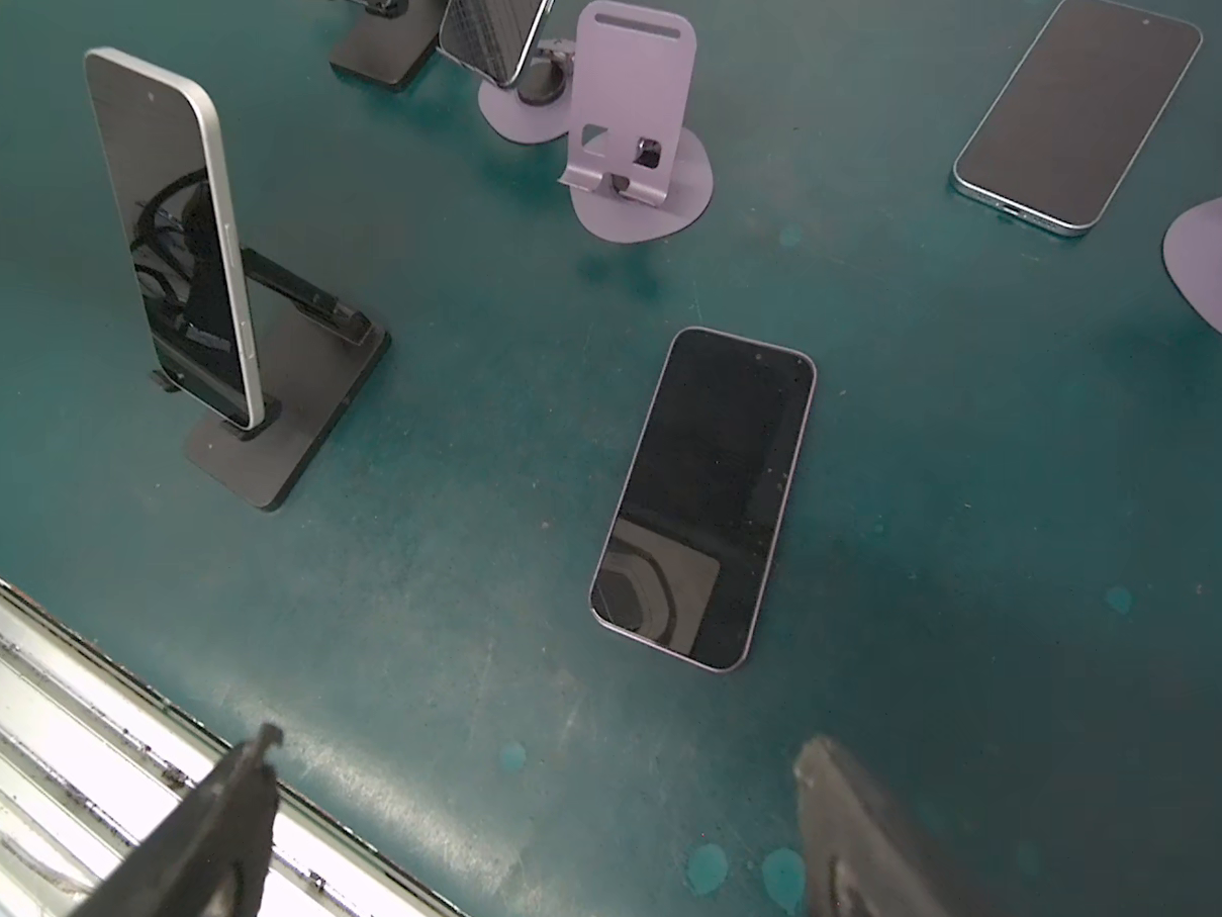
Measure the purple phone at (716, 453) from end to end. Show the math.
Actual size ~ 14.6 cm
Edges: (662, 649), (748, 339)
Apparent size = sqrt((748 - 662)**2 + (649 - 339)**2) = 322 px
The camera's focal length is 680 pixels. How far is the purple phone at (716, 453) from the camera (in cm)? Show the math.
Distance = focal length * actual size / apparent size = 680 * 14.6 / 322 = 30.8 cm
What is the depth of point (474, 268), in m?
0.402
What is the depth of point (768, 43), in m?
0.433
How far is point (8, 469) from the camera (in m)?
0.402
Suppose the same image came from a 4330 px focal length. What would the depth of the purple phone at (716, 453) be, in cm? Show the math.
Distance = focal length * actual size / apparent size = 4330 * 14.6 / 322 = 196.3 cm
